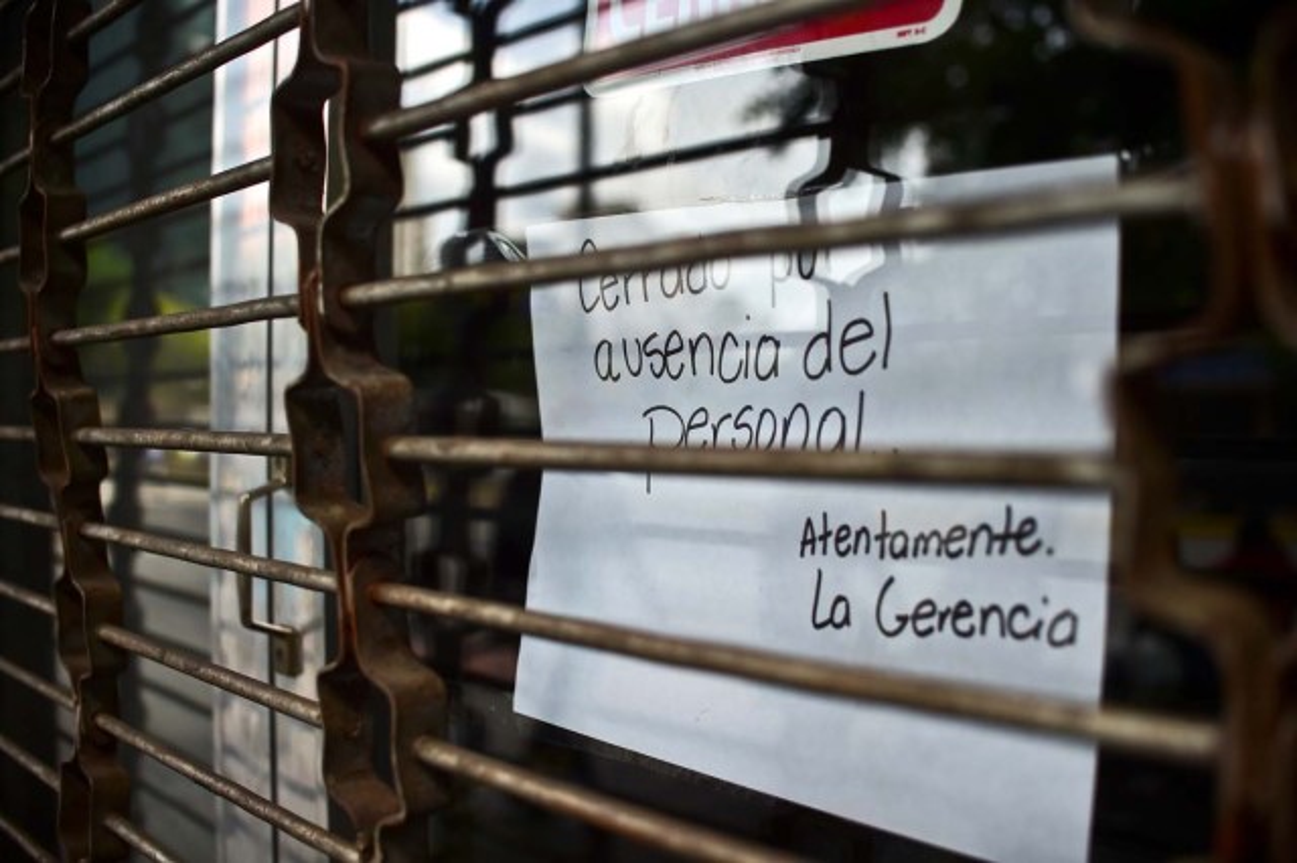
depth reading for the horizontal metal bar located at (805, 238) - 47 cm
